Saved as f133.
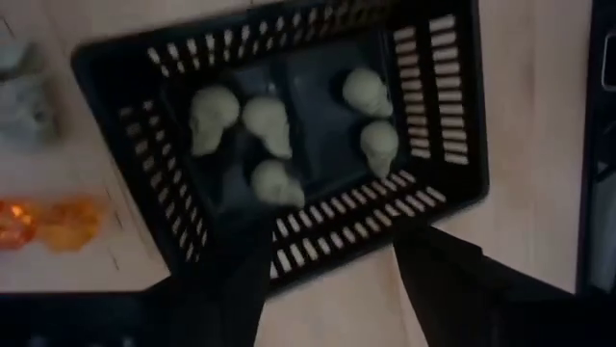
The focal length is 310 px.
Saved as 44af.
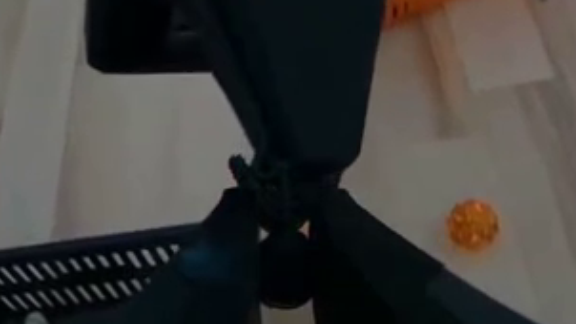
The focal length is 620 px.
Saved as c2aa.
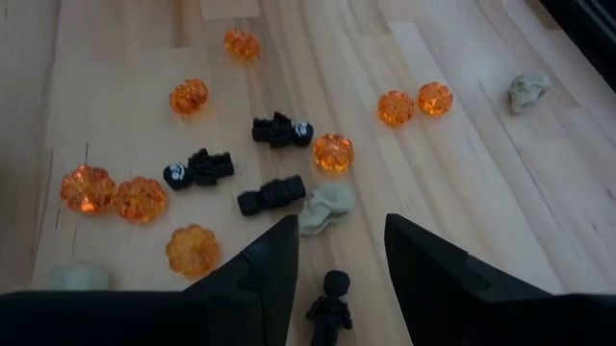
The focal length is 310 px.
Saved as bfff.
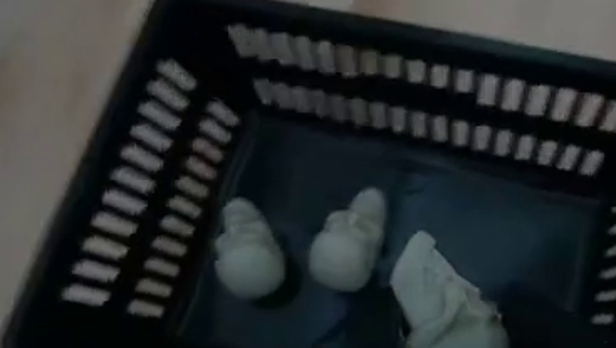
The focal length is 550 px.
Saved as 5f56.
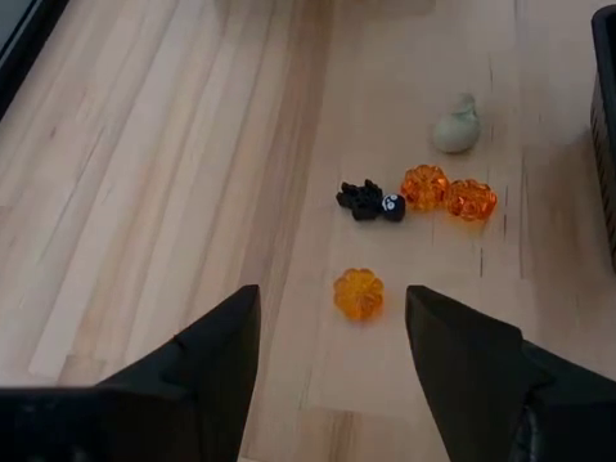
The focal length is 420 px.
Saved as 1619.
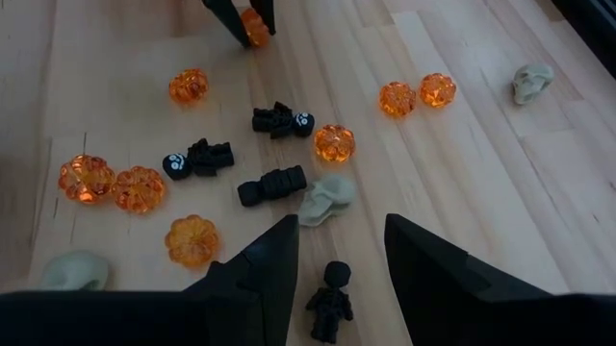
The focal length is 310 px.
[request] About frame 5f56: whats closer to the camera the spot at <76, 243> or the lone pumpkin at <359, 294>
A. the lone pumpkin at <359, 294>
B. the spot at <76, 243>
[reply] A
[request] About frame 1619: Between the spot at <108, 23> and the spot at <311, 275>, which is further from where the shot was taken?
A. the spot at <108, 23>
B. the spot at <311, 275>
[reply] A
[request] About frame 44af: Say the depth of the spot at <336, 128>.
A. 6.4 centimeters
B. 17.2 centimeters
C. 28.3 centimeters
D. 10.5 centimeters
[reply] D
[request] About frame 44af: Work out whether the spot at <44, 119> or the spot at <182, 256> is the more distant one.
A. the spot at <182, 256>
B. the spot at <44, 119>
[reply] B
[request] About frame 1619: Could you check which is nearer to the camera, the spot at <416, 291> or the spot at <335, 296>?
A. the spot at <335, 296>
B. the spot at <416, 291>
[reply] B
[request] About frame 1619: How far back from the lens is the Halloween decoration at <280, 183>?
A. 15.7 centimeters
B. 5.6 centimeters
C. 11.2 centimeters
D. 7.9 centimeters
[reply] A
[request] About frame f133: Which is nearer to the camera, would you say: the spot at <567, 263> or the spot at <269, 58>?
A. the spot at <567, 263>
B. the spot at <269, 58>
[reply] B
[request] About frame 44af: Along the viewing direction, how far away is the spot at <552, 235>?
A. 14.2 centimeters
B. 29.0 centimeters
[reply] B
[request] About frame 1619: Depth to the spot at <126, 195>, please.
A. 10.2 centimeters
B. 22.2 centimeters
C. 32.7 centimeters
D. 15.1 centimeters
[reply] D
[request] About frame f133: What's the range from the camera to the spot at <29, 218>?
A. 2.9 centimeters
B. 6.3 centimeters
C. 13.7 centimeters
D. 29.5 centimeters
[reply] C
